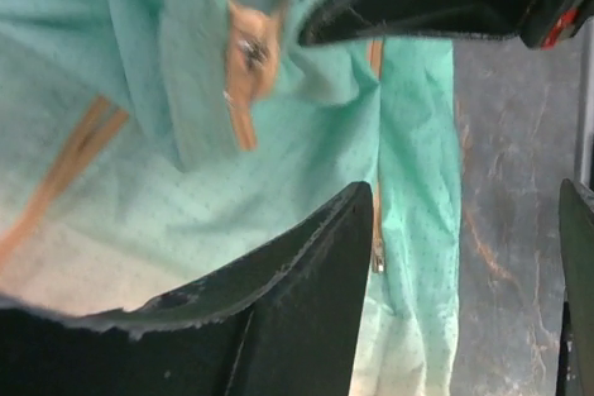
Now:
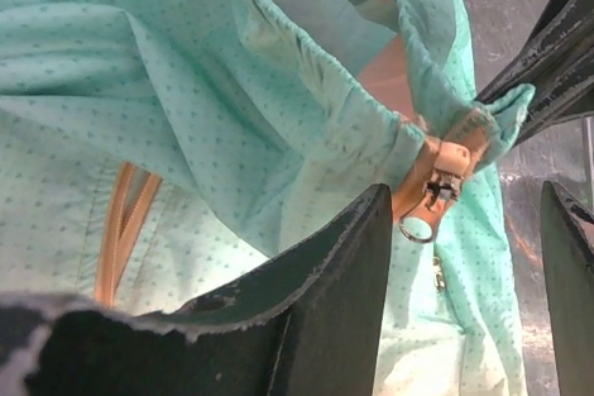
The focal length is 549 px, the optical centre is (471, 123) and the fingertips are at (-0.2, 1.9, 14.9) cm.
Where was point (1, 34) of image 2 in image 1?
out of view
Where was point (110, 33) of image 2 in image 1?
out of view
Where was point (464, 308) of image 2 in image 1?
[396, 289]
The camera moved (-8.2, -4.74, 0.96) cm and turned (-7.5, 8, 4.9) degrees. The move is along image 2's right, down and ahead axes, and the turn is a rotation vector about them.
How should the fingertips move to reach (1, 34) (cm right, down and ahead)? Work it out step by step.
Match in image 1: out of view, so can't triangulate
Depth ~ 20.1 cm
Right of the camera ~ -17.5 cm
Down from the camera ~ -3.3 cm
From the fingertips = (right, down, depth) - fingertips = (-17.5, -3.3, 20.1) - (-0.2, 1.9, 14.9) = (-17.3, -5.2, 5.2) cm
Between the fingers? no
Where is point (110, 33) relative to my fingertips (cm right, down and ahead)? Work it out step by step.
Match in image 1: out of view, so can't triangulate
Depth ~ 21.5 cm
Right of the camera ~ -14.3 cm
Down from the camera ~ -3.6 cm
From the fingertips = (right, down, depth) - fingertips = (-14.3, -3.6, 21.5) - (-0.2, 1.9, 14.9) = (-14.1, -5.5, 6.6) cm
Between the fingers? no
